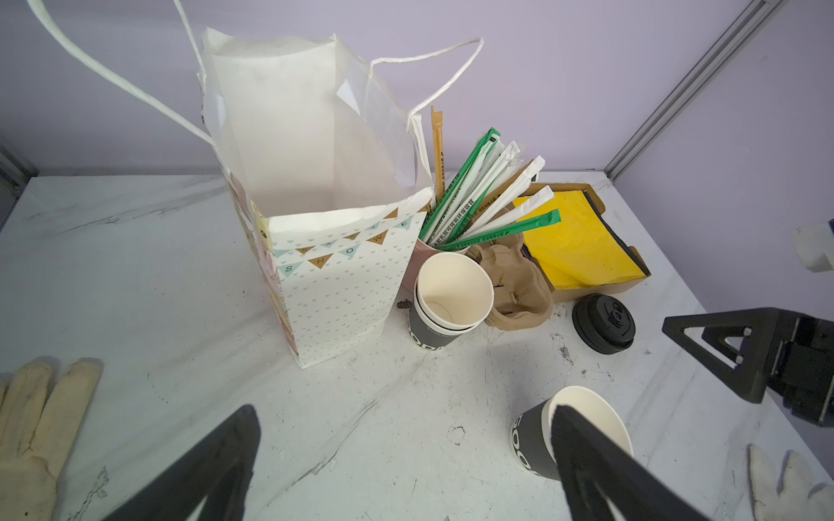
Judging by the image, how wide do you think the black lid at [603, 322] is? ~8.9 cm
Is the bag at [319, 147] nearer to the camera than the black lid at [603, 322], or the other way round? the bag
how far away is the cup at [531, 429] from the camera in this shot ~32.4 cm
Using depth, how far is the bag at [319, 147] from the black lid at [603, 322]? ~47.5 cm
